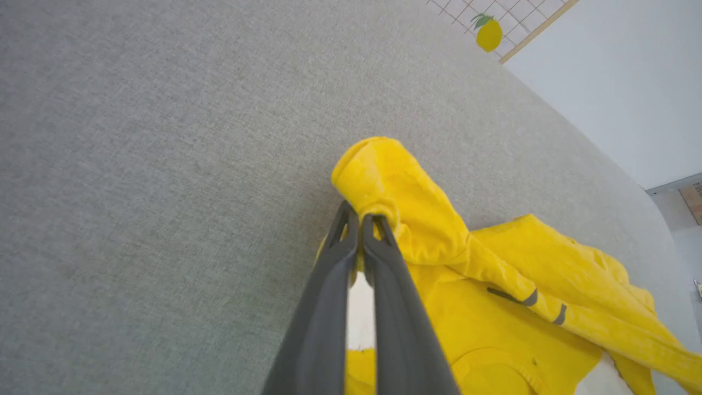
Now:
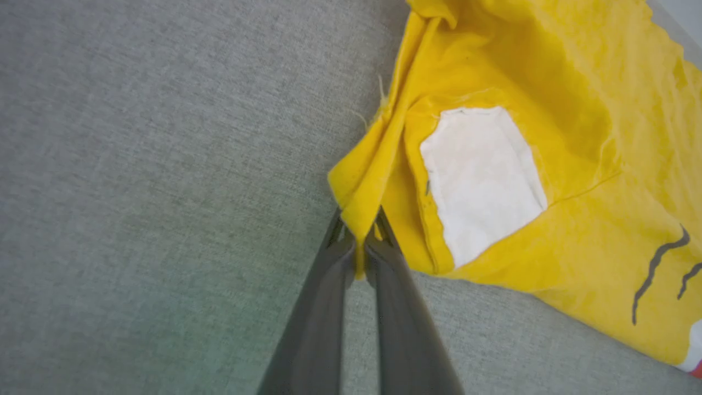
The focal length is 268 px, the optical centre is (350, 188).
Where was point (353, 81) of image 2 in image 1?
[280, 74]
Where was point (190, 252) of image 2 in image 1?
[166, 145]
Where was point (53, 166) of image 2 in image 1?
[90, 87]
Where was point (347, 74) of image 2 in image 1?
[277, 70]
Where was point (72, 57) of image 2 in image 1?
[114, 37]
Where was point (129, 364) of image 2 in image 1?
[109, 208]
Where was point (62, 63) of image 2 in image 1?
[108, 39]
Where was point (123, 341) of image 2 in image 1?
[109, 192]
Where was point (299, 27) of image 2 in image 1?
[251, 44]
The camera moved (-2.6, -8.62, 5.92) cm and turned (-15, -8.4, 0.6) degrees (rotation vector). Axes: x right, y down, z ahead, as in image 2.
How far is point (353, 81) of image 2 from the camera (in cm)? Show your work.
Match in image 1: (280, 74)
Lens distortion: small
Corrected for the turn = (280, 74) rotated by (15, 8.4, -0.6) degrees = (311, -16)
Parallax in y = -16 - 81 = -97 px
Pixels from centre = -16 - 188 = -204 px
Depth = (focal length * move down - pixels from centre * move ahead) / parallax = (268 * (-8.62) - (-204) * 5.92) / (-97) = (-2310.16 - (-1207.68)) / (-97) = -1102.48 / (-97) = 11.4 cm
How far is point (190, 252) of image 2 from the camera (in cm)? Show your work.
Match in image 1: (166, 145)
Lens distortion: small
Corrected for the turn = (166, 145) rotated by (15, 8.4, -0.6) degrees = (207, 77)
Parallax in y = 77 - 252 = -175 px
Pixels from centre = 77 - 188 = -111 px
Depth = (focal length * move down - pixels from centre * move ahead) / parallax = (268 * (-8.62) - (-111) * 5.92) / (-175) = (-2310.16 - (-657.12)) / (-175) = -1653.04 / (-175) = 9.4 cm
